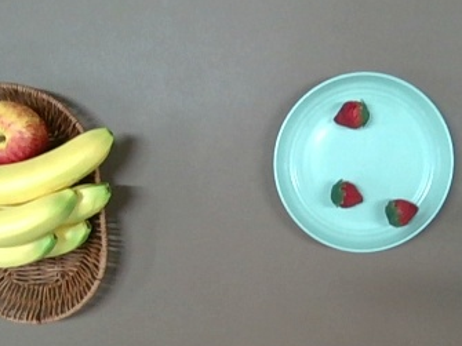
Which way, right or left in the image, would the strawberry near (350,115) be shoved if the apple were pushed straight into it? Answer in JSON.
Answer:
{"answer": "right"}
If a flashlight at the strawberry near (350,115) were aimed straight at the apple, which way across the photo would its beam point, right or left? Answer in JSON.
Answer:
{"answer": "left"}
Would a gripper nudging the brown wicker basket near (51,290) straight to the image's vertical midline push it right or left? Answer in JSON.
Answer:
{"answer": "right"}
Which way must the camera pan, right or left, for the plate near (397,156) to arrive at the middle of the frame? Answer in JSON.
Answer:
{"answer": "right"}
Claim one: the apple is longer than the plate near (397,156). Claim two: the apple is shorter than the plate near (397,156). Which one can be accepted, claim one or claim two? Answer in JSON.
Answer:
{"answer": "claim two"}
